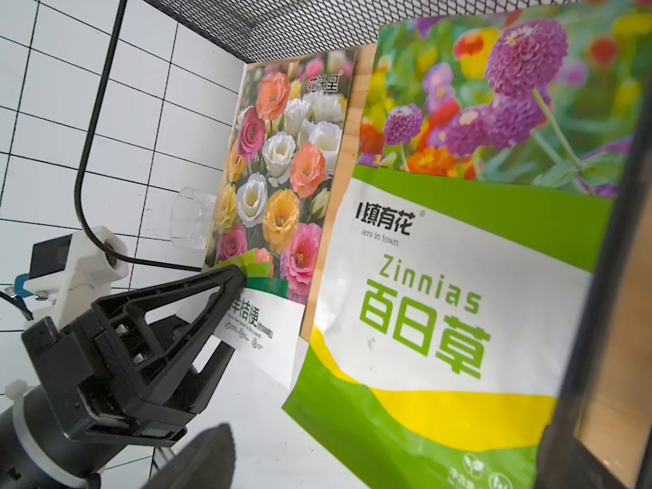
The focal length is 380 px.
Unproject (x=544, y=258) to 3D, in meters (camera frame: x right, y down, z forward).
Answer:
(0.070, 0.004, 0.111)

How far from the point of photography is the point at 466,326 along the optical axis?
128 millimetres

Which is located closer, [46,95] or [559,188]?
[559,188]

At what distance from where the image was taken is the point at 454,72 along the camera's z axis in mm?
144

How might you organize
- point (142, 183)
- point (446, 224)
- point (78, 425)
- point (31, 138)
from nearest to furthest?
point (446, 224)
point (78, 425)
point (31, 138)
point (142, 183)

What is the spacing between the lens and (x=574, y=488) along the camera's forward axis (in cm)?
7.3

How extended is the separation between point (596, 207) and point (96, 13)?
2.380 ft

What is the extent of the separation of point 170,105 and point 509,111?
68.3 centimetres

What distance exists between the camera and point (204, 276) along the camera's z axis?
235 mm

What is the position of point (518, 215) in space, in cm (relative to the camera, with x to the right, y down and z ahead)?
(6.6, -0.9, 11.9)

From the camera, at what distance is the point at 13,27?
1.846 ft

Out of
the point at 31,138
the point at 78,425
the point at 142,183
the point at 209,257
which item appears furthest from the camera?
the point at 142,183

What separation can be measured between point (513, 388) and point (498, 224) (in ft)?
0.167

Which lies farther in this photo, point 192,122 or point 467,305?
point 192,122

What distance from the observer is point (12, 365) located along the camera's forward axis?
0.604m

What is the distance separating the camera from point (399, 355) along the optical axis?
0.147 meters

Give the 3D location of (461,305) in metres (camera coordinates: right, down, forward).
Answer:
(0.050, 0.021, 0.131)

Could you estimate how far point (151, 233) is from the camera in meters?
0.708

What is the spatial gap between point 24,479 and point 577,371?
25.5 centimetres

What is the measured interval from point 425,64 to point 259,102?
139 millimetres

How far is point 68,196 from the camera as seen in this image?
2.055 feet

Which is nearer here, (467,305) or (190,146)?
(467,305)

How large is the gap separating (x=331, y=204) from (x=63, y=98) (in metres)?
0.582
